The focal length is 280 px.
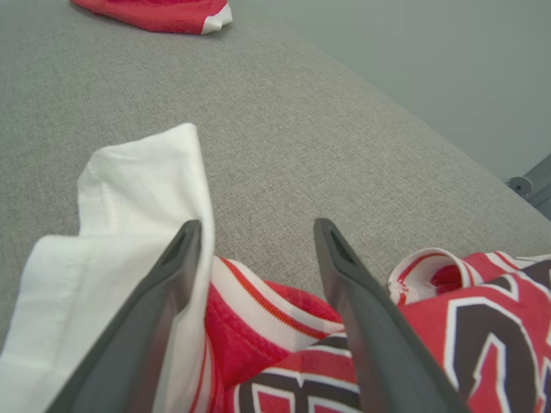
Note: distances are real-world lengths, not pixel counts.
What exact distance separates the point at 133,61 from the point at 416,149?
0.848 feet

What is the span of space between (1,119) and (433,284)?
0.306m

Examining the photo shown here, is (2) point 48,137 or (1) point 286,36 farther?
(1) point 286,36

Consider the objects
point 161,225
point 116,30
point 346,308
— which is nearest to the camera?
point 346,308

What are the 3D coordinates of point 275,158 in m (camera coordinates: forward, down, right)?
(0.203, -0.035, 0.000)

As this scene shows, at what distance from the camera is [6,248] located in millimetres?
133

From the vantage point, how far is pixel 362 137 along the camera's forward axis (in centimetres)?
23.7

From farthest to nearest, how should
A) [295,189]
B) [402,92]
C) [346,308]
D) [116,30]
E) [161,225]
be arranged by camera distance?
[402,92], [116,30], [295,189], [161,225], [346,308]

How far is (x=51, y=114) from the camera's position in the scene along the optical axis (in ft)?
0.624

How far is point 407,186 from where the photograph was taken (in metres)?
0.214

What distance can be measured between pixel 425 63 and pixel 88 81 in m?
0.456

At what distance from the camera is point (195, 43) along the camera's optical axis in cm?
27.8

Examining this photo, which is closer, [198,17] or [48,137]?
[48,137]

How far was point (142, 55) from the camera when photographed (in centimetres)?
25.0

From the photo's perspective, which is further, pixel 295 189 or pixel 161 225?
pixel 295 189

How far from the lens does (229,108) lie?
227mm

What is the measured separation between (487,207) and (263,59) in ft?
0.762

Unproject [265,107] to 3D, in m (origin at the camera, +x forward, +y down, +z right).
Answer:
(0.237, -0.083, -0.009)

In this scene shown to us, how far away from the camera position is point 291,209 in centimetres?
17.9

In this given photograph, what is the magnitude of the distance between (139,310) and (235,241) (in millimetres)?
91

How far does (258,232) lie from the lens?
0.166m

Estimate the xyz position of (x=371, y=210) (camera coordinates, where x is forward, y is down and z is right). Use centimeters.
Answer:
(19.2, 0.3, 6.2)
